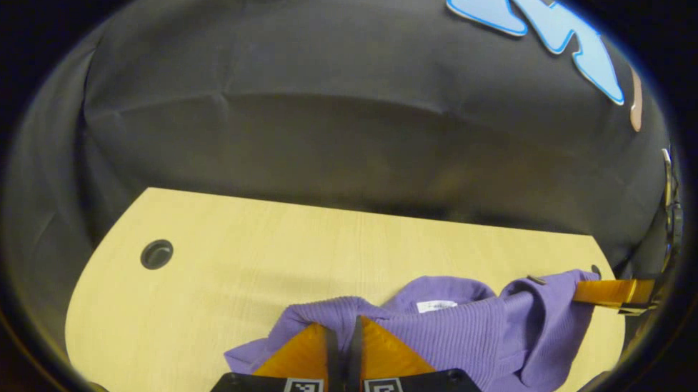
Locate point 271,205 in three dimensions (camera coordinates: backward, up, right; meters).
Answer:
(-0.385, -0.019, -0.137)

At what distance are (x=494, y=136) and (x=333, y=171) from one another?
26.1 cm

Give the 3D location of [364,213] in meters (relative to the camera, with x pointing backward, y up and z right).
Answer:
(-0.393, -0.035, 0.027)

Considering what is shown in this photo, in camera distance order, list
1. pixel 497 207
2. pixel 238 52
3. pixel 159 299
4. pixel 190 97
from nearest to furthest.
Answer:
pixel 159 299, pixel 238 52, pixel 190 97, pixel 497 207

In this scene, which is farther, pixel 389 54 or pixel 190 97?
pixel 190 97

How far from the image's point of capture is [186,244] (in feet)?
0.931

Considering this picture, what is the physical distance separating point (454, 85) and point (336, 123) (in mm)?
177

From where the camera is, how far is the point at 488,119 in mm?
271

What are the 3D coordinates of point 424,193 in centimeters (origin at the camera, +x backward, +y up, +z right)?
(-36.3, 0.7, 12.5)

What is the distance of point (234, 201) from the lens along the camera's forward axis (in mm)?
385

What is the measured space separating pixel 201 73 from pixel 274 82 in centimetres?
14.7

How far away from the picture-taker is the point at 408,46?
0.750 feet

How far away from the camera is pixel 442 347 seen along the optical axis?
113mm

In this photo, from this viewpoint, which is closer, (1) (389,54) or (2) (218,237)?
(1) (389,54)

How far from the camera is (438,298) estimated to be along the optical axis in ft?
0.781

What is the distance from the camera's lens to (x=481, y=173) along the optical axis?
0.327 m

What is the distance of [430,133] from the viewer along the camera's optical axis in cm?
29.9

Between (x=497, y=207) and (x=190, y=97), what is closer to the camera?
(x=190, y=97)

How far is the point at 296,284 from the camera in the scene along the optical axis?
0.260 m

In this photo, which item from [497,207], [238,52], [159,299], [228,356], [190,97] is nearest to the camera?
[228,356]

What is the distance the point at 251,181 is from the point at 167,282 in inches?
9.59

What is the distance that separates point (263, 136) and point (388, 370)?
0.356 meters

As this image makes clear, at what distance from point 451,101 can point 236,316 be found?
414mm
